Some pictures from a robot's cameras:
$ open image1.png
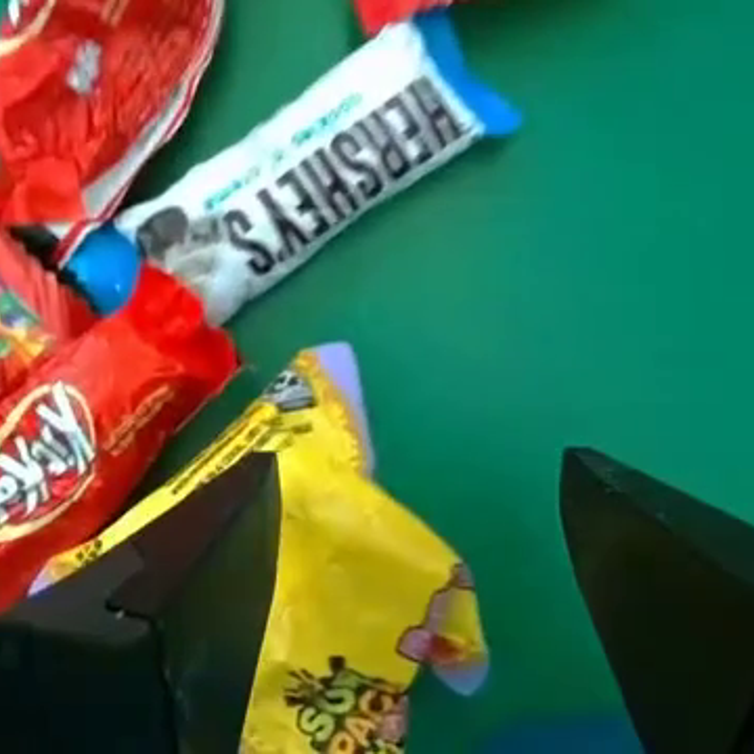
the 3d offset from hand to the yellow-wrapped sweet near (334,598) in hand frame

Should be 13 millimeters to the left, 14 millimeters down and 8 millimeters back.

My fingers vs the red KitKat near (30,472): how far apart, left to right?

Approximately 69 millimeters to the left.

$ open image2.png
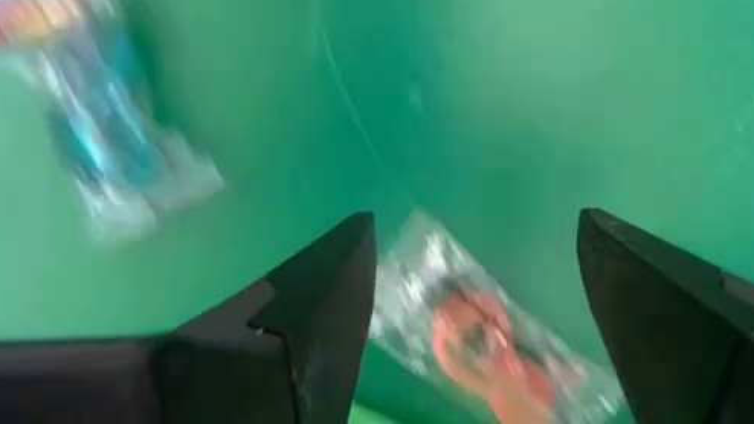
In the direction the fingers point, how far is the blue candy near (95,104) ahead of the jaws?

Still 23 millimeters.

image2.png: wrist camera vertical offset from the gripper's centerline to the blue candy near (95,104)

23 millimeters up in the tool frame.

